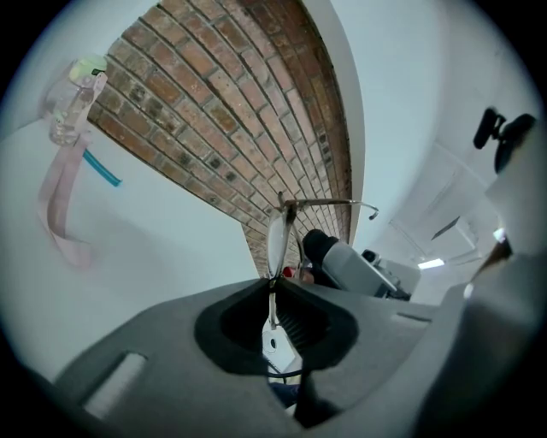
Would the surface at <355, 153> be farther from the viewpoint than the surface at <185, 180>? True or false? -> True
Would the surface at <226, 194> be farther from the viewpoint than the surface at <185, 232>? True or false? -> True
Would the surface at <393, 194> be farther from the viewpoint than the surface at <164, 182>? True or false? -> True
